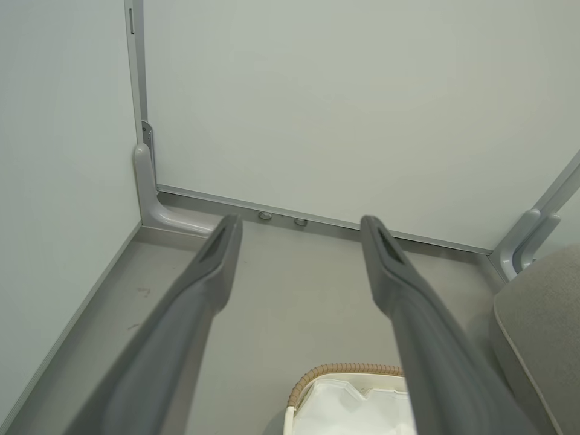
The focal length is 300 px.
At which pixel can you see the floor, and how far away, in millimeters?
[292,314], 623 millimeters

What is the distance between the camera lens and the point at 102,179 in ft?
1.439

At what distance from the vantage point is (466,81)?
553 mm

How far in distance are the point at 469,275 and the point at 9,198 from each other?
38.76 inches

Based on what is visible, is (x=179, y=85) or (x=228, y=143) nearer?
(x=179, y=85)

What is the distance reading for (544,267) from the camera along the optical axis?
0.520 m

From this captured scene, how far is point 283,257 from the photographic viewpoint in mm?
738

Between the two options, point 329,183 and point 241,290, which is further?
point 329,183

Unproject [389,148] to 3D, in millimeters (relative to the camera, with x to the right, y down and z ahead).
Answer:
(223, -154, 645)

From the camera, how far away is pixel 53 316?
389 millimetres

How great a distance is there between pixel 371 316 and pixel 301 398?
32.5 centimetres

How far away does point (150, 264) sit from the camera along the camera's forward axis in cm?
64.0

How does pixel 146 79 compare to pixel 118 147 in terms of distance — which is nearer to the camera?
pixel 118 147

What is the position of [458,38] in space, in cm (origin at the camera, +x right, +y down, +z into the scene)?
(30.5, -32.3, 50.6)

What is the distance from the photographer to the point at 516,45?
1.669ft

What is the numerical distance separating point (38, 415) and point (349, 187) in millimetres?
687

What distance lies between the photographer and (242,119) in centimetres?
61.1

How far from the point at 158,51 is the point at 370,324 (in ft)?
2.277
